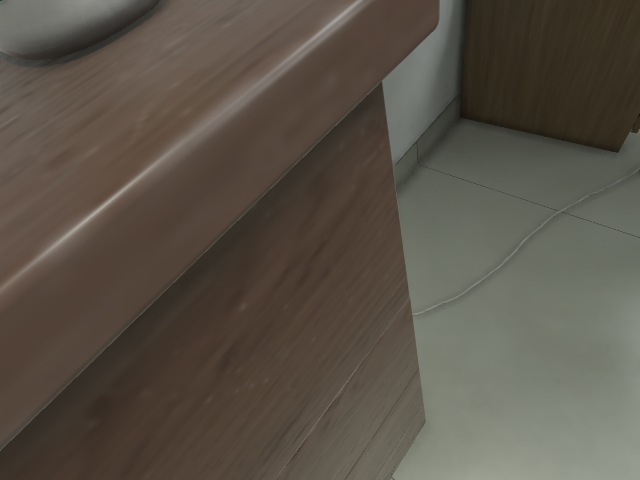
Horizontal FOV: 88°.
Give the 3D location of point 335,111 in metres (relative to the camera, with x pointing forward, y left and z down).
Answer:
(0.077, -0.004, -0.030)

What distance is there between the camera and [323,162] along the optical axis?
100 mm

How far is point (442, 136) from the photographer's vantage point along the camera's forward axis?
1214 mm

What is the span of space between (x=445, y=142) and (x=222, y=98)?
4.156ft

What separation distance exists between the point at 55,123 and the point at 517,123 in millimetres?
1316

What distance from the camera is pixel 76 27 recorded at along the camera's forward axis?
9.0 centimetres

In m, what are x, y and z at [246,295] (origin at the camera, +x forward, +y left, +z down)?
(0.100, 0.022, 0.017)

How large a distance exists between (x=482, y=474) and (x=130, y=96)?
32.80 inches

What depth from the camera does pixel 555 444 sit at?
2.115 ft

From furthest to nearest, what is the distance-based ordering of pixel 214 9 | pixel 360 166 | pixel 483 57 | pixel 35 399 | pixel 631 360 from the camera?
pixel 483 57
pixel 631 360
pixel 360 166
pixel 214 9
pixel 35 399

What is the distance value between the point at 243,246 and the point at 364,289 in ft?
0.284

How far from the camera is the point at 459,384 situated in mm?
746

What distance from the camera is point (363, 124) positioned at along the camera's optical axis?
0.107 m

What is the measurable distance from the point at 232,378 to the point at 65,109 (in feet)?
0.293

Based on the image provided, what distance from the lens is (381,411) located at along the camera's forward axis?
1.022 ft

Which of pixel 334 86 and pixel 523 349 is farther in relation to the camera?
pixel 523 349

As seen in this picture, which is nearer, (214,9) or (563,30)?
(214,9)

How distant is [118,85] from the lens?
0.075 metres

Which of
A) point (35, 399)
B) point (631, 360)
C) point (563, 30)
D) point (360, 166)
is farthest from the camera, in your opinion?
point (563, 30)

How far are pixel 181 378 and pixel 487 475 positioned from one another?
0.779 meters

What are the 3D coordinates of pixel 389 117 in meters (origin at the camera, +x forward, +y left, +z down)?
(0.927, -0.192, -0.339)

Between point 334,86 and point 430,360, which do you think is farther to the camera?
point 430,360

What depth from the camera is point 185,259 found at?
0.064 meters
